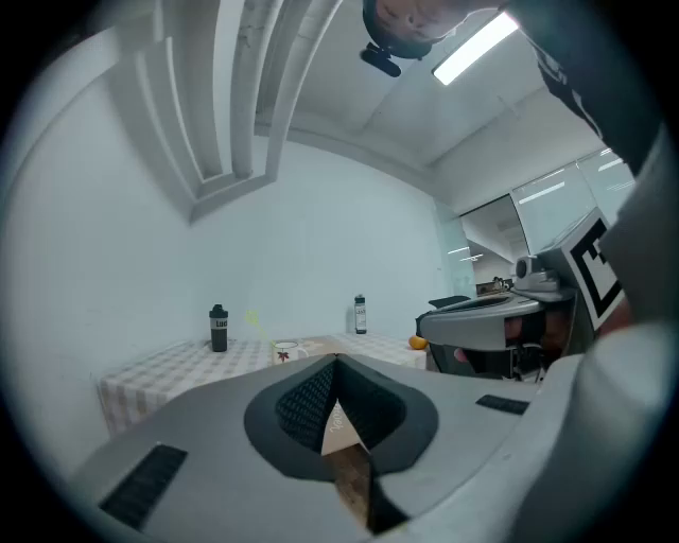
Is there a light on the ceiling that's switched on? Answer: Yes, a long bright one.
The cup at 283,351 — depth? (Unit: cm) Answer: 44.8
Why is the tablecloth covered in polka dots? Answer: It isn't; it has a checked pattern.
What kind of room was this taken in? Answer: It's a plain indoor room with white walls, pipes overhead and glass panels on one side.
